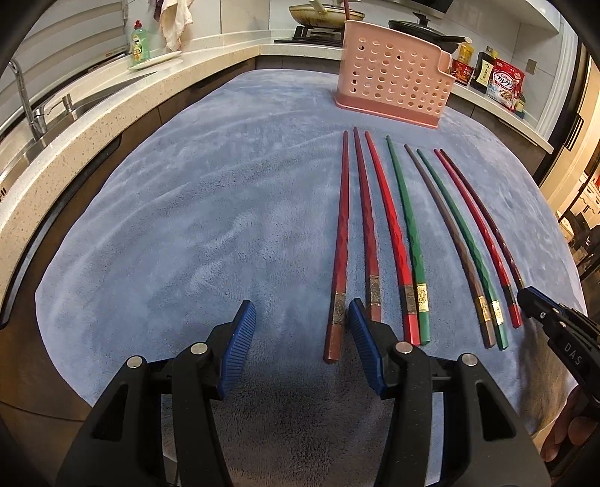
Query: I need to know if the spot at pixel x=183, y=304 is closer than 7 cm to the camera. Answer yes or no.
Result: No.
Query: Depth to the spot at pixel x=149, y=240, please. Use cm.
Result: Roughly 14.4 cm from the viewpoint.
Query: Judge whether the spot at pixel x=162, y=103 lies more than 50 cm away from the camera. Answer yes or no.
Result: No.
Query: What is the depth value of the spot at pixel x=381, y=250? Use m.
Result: Somewhere near 0.155 m.
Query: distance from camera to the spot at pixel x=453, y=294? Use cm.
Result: Somewhere near 13.7 cm.
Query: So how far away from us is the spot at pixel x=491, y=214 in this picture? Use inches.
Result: The depth is 7.7 in.
